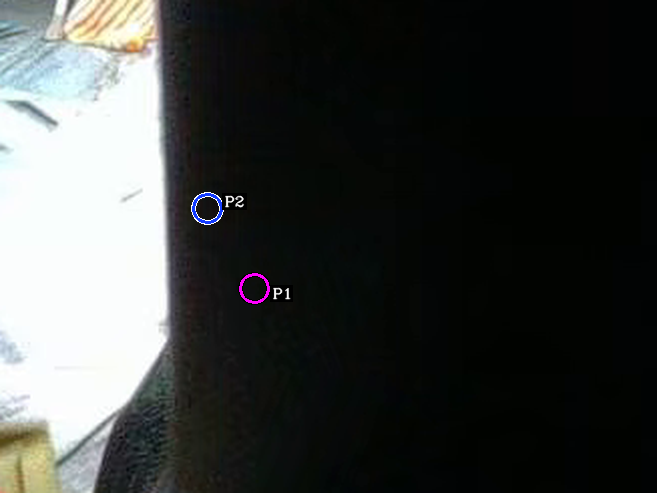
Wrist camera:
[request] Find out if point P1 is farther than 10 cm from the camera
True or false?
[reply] False
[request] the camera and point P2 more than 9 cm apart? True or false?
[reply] False
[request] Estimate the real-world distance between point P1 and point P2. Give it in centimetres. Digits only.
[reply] 0.7
